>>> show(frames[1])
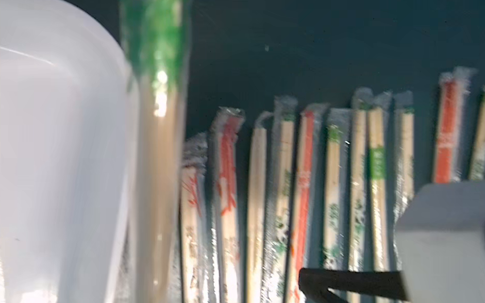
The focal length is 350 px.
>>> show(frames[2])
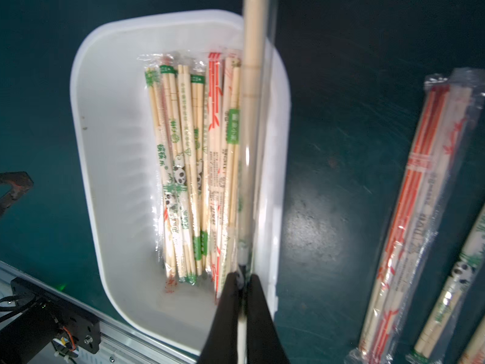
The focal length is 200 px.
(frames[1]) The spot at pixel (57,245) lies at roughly 0.203 m from the camera.
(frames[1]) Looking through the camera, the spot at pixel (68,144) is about 0.197 m away.
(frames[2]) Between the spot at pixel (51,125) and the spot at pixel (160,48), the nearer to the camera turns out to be the spot at pixel (160,48).
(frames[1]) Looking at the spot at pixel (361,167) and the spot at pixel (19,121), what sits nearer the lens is the spot at pixel (19,121).
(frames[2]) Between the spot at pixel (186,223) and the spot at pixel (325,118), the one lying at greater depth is the spot at pixel (186,223).
